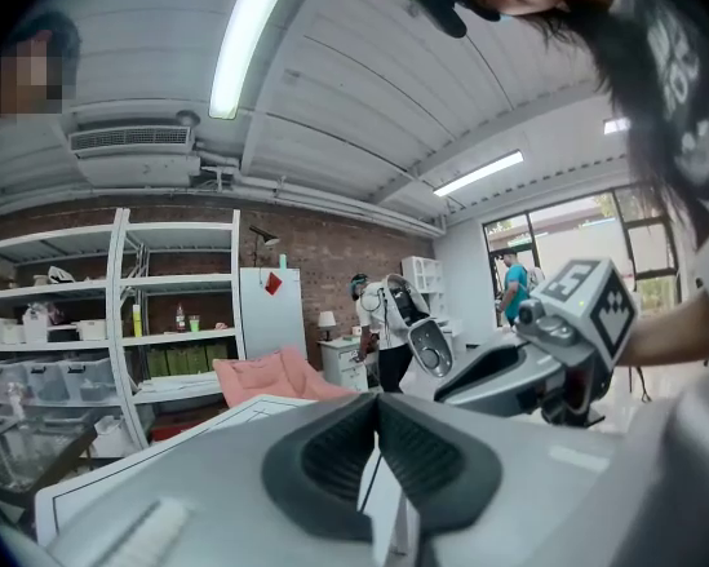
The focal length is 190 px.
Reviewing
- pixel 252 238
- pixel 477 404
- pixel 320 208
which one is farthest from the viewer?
pixel 320 208

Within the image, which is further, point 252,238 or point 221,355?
point 252,238

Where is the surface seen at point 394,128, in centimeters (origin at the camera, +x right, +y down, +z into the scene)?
(39.5, -166.3, 176.8)

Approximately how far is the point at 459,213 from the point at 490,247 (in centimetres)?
96.0

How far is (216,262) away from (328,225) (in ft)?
5.181

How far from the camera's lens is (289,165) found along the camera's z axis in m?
2.223

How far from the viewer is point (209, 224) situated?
55.10 inches

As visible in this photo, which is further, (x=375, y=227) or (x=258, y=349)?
(x=375, y=227)

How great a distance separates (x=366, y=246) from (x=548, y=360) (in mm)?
3172

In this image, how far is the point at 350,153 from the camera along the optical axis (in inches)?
83.86

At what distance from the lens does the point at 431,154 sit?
84.48 inches

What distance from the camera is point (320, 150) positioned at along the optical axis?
2.039m

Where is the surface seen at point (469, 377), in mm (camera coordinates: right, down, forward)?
(112, 91, 158)

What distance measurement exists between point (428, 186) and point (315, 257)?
205.2cm

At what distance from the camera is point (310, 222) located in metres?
2.679

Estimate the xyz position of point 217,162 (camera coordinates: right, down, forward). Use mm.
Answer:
(-1434, -1279, 1666)

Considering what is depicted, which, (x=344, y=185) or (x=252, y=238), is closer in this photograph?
(x=252, y=238)

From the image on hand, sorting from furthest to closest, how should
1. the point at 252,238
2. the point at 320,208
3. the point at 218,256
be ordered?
the point at 320,208
the point at 252,238
the point at 218,256

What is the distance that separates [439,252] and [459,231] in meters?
0.640

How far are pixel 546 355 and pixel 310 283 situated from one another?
2.561m

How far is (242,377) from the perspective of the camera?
110.7cm

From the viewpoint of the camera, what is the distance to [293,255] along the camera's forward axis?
2485mm

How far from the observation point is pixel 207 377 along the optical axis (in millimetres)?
1291
